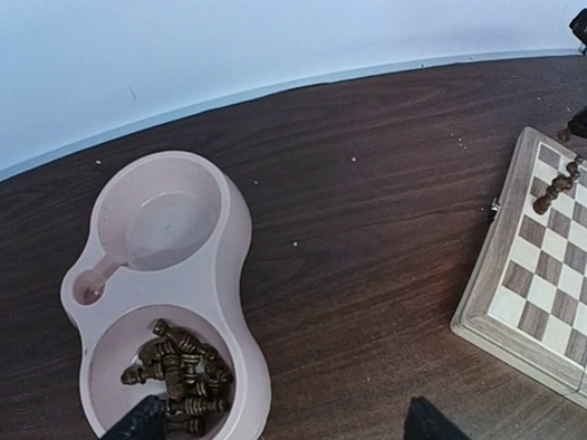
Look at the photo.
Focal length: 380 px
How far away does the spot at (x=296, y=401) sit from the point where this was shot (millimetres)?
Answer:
about 288 millimetres
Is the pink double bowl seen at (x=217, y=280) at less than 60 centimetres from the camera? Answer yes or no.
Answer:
yes
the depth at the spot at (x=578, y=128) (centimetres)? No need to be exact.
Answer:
about 32 centimetres
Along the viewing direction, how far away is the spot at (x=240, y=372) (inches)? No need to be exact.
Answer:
about 10 inches
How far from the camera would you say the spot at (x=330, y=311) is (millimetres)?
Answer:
about 328 millimetres
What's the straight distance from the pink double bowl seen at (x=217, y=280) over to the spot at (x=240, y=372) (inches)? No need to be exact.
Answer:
about 3 inches
